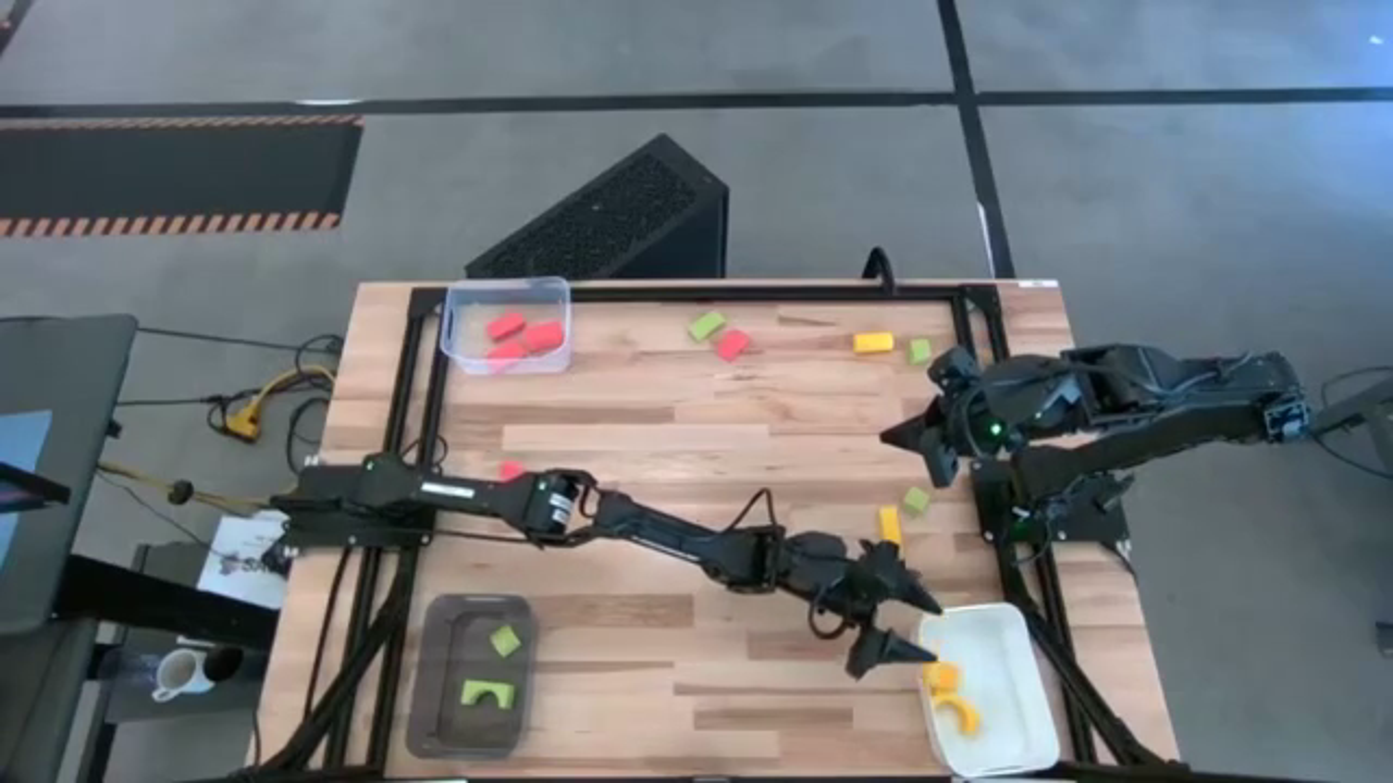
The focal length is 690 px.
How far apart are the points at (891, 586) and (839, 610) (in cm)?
8.1
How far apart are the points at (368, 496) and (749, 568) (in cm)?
49.6
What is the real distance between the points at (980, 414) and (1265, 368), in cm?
28.0
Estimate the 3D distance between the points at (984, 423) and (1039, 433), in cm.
5.1
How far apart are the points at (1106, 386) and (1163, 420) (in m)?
0.247
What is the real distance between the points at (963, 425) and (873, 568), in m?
0.201
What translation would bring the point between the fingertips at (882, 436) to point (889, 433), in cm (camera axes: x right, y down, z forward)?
0.3, -0.4, -1.6
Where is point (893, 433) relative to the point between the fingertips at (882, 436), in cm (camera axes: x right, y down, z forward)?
0.7, -0.4, -2.1
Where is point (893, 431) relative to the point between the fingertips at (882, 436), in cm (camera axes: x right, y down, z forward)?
0.6, -0.6, -2.2
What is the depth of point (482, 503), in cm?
84.9
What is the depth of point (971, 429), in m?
0.722
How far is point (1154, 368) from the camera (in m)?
0.647
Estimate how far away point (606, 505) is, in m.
0.797
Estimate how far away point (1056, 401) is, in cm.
61.5
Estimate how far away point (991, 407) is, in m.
0.711
